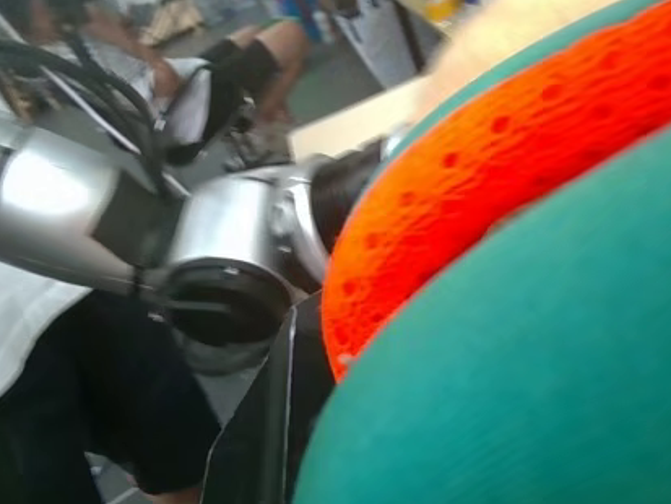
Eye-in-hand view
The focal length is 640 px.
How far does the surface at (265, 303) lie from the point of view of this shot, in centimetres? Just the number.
28.0
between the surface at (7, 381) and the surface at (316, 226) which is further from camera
surface at (7, 381)
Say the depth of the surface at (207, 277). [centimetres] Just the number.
27.3
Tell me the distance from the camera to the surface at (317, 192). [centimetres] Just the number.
27.5
